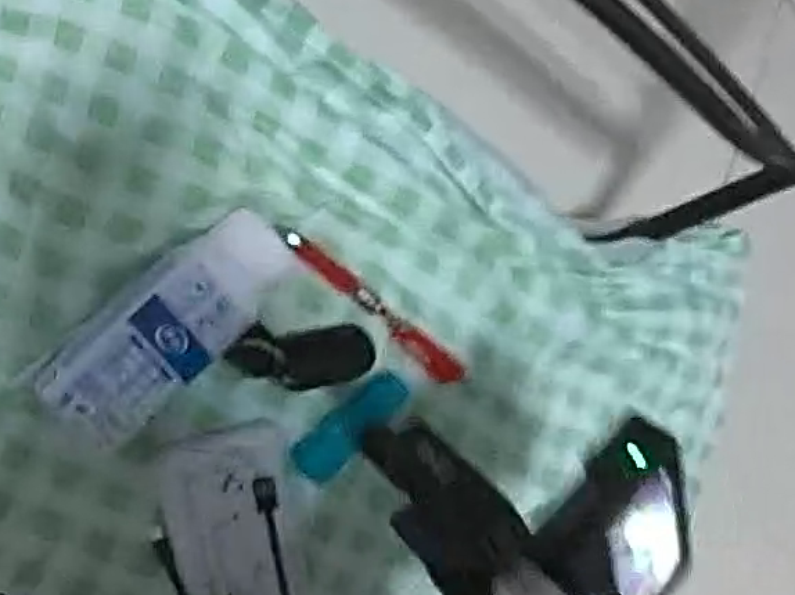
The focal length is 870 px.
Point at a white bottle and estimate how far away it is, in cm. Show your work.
Position in the image: (177, 312)
Edges: (63, 420), (273, 229)
Size in the image = √((273 − 63)² + (420 − 229)²) = 284 px
True size ≈ 12.5 cm
Distance = focal length × true size ÷ size in the image = 870 × 12.5 ÷ 284 = 38.3 cm
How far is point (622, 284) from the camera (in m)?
0.49
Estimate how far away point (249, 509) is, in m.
0.42
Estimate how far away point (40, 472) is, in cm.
38.9
